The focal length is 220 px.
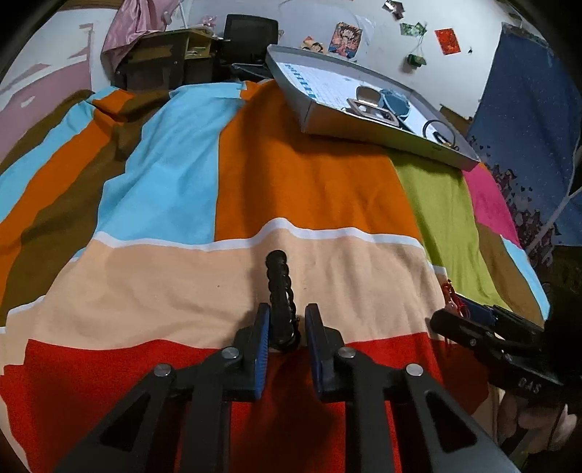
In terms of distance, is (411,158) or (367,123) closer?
(367,123)

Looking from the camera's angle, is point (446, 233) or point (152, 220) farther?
point (446, 233)

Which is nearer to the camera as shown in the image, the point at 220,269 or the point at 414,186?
the point at 220,269

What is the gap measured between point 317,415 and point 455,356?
12.6cm

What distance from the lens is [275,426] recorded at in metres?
0.080

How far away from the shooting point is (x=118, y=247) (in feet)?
0.414

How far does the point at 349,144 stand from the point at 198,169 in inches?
6.14

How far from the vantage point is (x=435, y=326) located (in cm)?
13.0

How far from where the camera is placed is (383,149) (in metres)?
0.224

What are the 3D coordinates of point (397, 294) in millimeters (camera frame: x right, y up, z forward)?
(76, -28, 141)

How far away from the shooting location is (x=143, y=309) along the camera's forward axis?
0.105 meters

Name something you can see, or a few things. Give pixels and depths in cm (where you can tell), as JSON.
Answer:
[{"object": "bedspread", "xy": [309, 193], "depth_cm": 17.4}, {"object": "black twisted hair tie", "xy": [279, 291]}]

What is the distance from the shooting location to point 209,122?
0.729ft

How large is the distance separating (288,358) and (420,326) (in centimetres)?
9.5

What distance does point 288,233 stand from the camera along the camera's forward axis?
152 mm

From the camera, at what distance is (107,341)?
8.6cm

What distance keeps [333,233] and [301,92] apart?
133mm

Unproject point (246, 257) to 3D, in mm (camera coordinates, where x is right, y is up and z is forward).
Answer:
(-26, -2, 138)
